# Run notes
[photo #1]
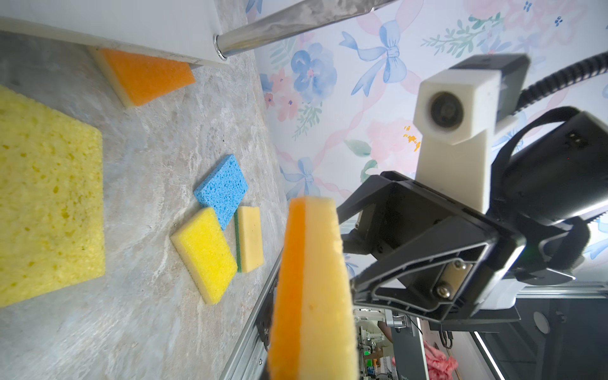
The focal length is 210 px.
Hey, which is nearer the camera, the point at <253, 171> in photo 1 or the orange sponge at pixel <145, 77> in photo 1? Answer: The orange sponge at pixel <145, 77> in photo 1
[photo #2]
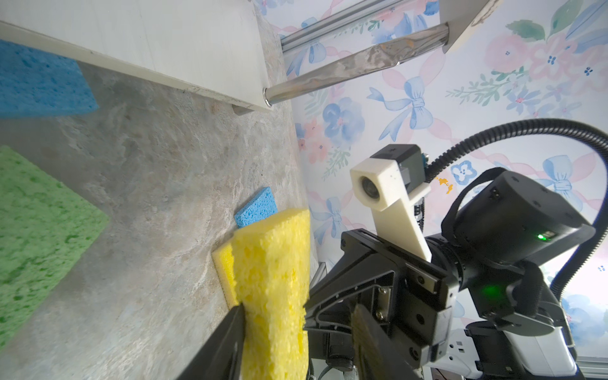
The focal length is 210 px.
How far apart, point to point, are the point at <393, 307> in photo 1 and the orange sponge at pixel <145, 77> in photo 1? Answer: ~318 mm
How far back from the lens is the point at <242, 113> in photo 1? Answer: ~483 mm
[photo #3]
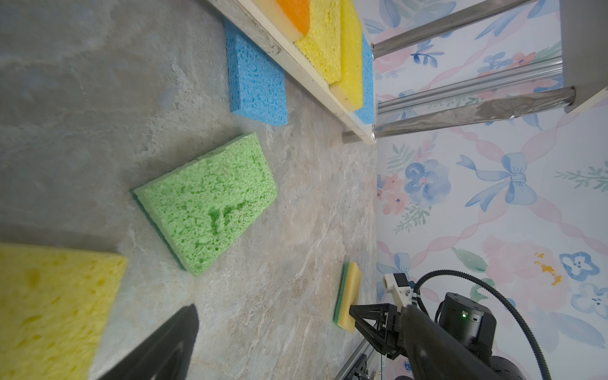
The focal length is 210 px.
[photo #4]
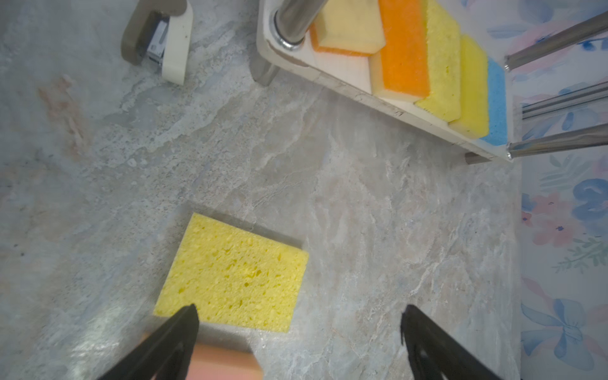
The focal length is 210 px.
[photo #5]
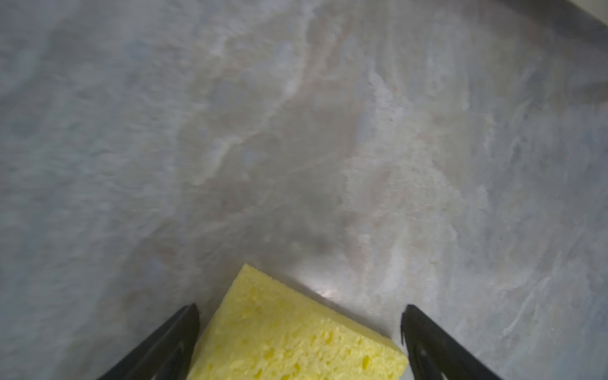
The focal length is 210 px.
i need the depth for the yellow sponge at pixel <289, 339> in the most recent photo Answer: ~99 mm
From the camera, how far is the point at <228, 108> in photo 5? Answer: ~94 mm
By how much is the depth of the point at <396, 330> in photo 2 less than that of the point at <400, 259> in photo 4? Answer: 159 mm
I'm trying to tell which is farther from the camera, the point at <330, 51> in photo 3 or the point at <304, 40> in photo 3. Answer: The point at <330, 51> in photo 3
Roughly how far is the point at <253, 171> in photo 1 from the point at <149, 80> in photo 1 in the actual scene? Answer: ~275 mm
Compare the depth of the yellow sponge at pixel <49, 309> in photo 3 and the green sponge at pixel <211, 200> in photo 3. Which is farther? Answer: The green sponge
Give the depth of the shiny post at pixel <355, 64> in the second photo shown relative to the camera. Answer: ~315 mm
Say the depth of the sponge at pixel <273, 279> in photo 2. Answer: ~95 mm
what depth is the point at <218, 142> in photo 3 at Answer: ~203 mm
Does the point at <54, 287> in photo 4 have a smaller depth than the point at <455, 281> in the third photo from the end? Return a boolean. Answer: True
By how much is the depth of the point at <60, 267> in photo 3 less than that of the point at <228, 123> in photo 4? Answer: 101 mm
